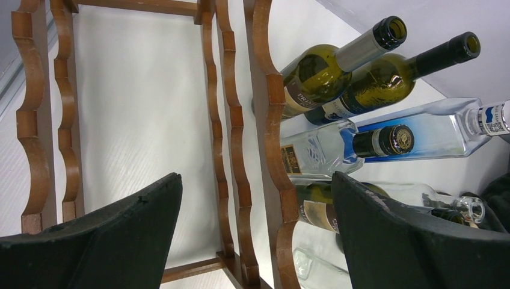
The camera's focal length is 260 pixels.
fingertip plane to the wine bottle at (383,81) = 20.9 centimeters
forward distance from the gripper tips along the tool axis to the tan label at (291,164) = 14.0 centimeters
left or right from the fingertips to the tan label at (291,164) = right
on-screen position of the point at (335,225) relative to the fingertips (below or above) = below
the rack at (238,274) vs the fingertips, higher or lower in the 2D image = lower
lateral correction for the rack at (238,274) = left
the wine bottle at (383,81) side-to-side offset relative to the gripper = 17.3 centimeters to the right
